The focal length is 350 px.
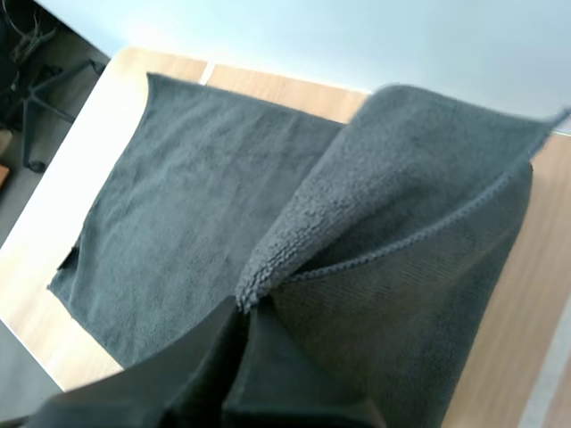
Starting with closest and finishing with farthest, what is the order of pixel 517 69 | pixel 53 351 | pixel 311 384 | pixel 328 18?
pixel 311 384 < pixel 517 69 < pixel 328 18 < pixel 53 351

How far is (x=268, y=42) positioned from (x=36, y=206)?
0.44 meters

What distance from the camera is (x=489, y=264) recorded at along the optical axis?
0.26m

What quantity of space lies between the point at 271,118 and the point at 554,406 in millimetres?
354

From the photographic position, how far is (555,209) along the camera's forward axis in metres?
0.26

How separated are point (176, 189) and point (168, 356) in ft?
1.23

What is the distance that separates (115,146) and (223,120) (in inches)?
7.31

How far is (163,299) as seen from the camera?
0.38m

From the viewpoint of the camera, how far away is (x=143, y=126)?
481mm

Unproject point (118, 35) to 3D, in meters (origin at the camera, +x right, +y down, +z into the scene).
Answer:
(-0.267, -0.284, 0.534)

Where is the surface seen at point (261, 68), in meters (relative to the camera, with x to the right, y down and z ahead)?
(-0.034, -0.182, 0.419)

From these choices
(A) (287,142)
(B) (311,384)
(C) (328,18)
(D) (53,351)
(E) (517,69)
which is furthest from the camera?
(D) (53,351)

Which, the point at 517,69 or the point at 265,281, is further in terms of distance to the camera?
the point at 517,69

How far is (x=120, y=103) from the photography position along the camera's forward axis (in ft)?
1.70

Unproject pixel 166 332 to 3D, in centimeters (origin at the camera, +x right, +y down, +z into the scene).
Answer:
(-13.1, 12.3, 36.7)

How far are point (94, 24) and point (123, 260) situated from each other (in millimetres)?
387

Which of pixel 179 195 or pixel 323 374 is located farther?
pixel 179 195

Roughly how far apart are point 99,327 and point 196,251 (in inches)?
6.24

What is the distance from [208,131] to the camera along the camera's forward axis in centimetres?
42.8

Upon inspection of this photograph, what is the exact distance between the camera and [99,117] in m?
0.53

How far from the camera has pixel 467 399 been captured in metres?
0.25

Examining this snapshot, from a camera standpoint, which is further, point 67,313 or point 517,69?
point 67,313

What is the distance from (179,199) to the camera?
1.364ft
